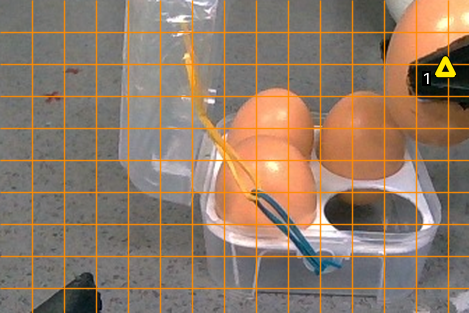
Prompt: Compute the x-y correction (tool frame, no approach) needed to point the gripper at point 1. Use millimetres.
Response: Right 39mm; up 18mm

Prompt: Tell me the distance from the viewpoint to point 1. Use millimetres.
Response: Roughly 158mm

